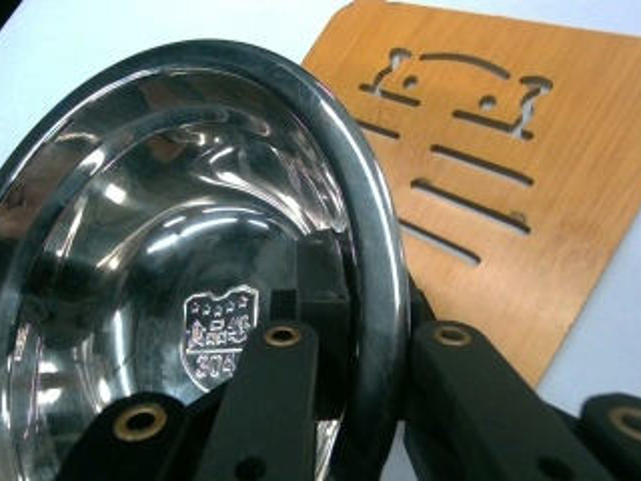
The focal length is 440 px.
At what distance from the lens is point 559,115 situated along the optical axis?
0.142 metres

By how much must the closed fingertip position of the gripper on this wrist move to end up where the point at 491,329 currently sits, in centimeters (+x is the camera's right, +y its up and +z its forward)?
(4.5, -1.9, 1.5)

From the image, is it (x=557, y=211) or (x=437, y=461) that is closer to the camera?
(x=437, y=461)

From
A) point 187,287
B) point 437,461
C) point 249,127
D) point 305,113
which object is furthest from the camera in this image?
point 187,287

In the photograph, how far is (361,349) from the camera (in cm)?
7.5

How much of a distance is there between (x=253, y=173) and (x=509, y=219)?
0.266ft

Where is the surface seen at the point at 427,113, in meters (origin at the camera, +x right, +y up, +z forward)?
(0.039, 0.047, 0.161)

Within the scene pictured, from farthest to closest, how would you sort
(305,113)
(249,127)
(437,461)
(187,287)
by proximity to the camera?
(187,287) → (249,127) → (305,113) → (437,461)

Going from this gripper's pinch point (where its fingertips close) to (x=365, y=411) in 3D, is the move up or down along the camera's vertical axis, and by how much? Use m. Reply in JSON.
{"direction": "down", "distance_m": 0.022}

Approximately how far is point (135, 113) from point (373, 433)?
124 mm

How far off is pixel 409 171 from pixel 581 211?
0.055 metres

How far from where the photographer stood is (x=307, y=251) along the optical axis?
3.49 inches

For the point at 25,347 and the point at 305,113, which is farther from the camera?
the point at 25,347

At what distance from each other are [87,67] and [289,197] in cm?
23.9

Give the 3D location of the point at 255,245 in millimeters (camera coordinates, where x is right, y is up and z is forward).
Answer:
(-21, -2, 140)

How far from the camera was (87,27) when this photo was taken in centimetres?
30.6

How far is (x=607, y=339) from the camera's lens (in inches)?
4.65

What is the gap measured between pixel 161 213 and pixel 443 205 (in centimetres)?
10.2

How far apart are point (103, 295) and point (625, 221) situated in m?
0.174

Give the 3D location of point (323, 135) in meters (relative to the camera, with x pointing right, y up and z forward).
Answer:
(0.001, 0.021, 0.089)

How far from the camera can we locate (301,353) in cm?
6.6

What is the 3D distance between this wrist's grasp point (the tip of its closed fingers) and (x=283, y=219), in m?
0.030

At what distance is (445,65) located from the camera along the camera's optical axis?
6.52 inches

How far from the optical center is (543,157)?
139 millimetres

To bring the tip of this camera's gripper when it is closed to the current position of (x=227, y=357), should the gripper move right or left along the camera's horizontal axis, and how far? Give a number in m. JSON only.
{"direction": "left", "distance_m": 0.033}

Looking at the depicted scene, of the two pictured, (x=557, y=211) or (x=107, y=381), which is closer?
(x=557, y=211)

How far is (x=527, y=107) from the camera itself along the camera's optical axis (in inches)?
5.79
